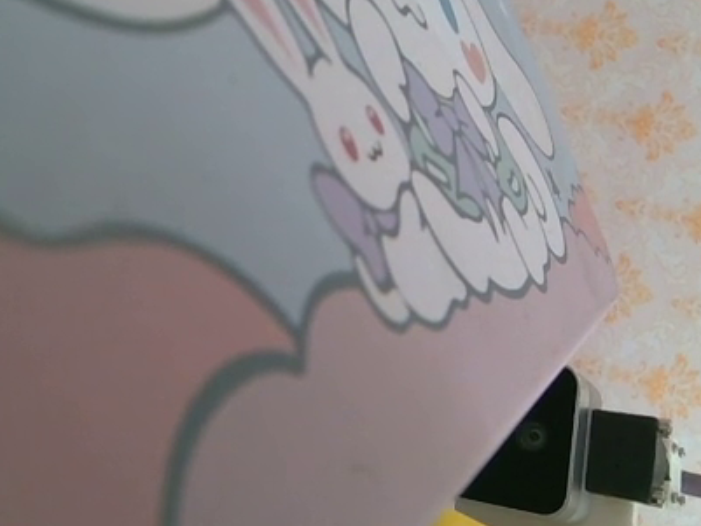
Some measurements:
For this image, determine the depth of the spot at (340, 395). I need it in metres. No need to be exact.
0.06

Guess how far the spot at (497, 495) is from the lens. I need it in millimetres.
193

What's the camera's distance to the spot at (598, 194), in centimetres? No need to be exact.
63

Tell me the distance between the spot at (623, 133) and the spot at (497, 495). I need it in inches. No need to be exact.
20

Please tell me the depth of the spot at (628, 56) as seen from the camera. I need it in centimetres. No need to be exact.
62

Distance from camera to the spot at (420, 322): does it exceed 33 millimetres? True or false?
true

